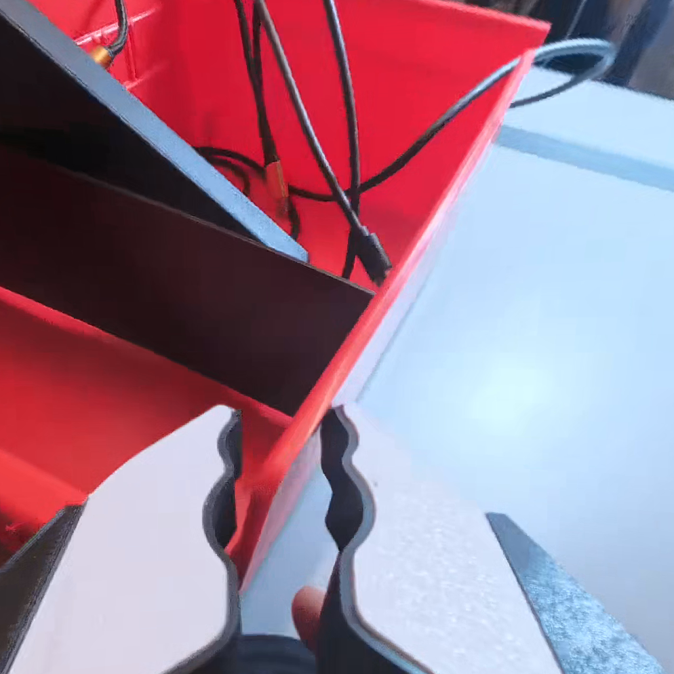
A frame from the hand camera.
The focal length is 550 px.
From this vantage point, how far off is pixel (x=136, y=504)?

around 8.8 cm

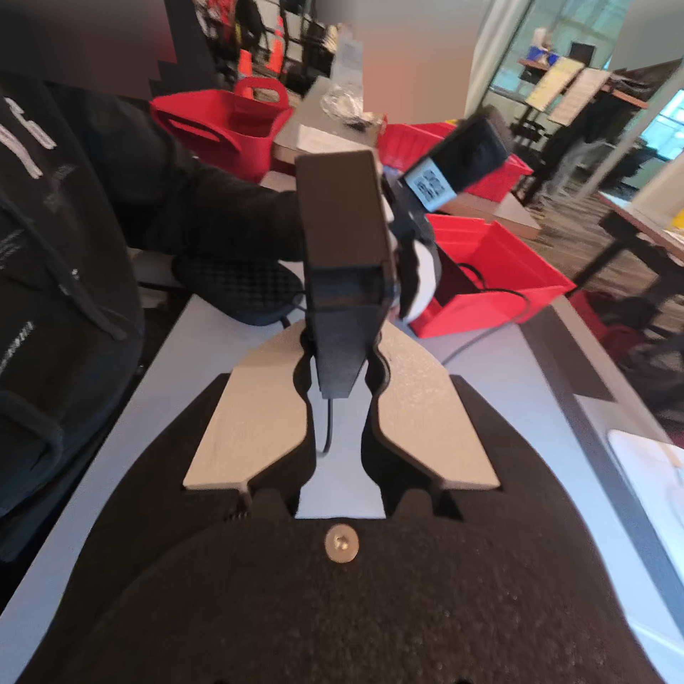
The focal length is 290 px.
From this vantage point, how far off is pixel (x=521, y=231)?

around 80.6 cm

